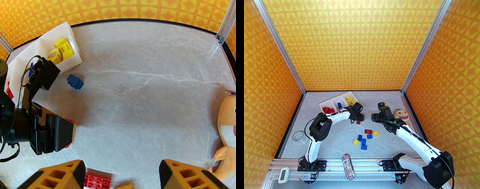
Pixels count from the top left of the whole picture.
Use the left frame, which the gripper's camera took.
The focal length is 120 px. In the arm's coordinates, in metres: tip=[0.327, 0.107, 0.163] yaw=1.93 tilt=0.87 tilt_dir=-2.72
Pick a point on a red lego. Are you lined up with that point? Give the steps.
Red lego: at (97, 180)
Spot straight below the gripper: (126, 155)
Gap right in the picture ≈ -0.059 m
Gap up in the picture ≈ -0.057 m
Picture right, in the arm's axes = (cos(yaw), sin(yaw)) = (cos(1.93), sin(1.93)) = (-0.352, 0.936)
Picture up, in the arm's axes = (-sin(yaw), cos(yaw)) = (-0.936, -0.352)
Move = gap right * picture right + gap up * picture up = -0.059 * (-0.352, 0.936) + (-0.057) * (-0.936, -0.352) = (0.074, -0.035) m
New position = tip + move = (0.327, 0.107) + (0.074, -0.035) = (0.401, 0.072) m
Length of the move = sqrt(0.074^2 + (-0.035)^2) = 0.082 m
Lined up (within 0.02 m)? 0.082 >= 0.02, so no
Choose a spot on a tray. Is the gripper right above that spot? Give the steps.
Tray: at (69, 64)
Spot straight below the gripper: (126, 155)
Gap right in the picture ≈ -0.144 m
Gap up in the picture ≈ 0.214 m
Picture right, in the arm's axes = (cos(yaw), sin(yaw)) = (cos(1.93), sin(1.93)) = (-0.352, 0.936)
Picture up, in the arm's axes = (-sin(yaw), cos(yaw)) = (-0.936, -0.352)
Move = gap right * picture right + gap up * picture up = -0.144 * (-0.352, 0.936) + 0.214 * (-0.936, -0.352) = (-0.150, -0.210) m
New position = tip + move = (0.327, 0.107) + (-0.150, -0.210) = (0.177, -0.103) m
Length of the move = sqrt((-0.150)^2 + (-0.210)^2) = 0.258 m
Lined up (within 0.02 m)? 0.258 >= 0.02, so no
